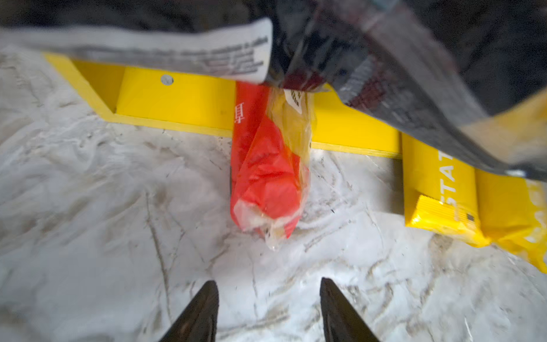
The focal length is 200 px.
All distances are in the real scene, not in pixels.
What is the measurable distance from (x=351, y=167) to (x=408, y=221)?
0.07m

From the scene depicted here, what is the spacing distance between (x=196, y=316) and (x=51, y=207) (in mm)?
140

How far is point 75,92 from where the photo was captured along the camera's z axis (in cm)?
15.7

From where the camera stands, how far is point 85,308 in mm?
118

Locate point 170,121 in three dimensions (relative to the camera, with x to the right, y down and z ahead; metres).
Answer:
(-0.082, -0.037, 0.157)

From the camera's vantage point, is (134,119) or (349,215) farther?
(349,215)

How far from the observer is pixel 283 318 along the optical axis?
5.68 inches

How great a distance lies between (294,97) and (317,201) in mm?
89

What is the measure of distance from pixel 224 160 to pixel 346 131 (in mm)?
123

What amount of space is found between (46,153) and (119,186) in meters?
0.05

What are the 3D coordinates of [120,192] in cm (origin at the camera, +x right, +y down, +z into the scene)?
(-11.3, 1.5, 14.3)

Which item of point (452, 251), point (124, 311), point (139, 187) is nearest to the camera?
point (124, 311)

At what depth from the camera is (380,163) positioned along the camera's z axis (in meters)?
0.21

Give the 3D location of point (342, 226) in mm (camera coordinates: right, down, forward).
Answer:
(63, 48, 180)

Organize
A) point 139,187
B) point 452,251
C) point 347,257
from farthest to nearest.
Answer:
point 452,251
point 347,257
point 139,187

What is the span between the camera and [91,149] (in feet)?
0.48

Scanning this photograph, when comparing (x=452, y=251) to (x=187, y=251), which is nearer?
(x=187, y=251)

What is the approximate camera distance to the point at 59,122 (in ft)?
0.48

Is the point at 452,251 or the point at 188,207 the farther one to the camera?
the point at 452,251

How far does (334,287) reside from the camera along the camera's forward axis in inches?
3.29

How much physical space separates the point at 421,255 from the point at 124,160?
276mm

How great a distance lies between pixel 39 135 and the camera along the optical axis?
0.14 meters

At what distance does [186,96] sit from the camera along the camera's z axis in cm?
16.7
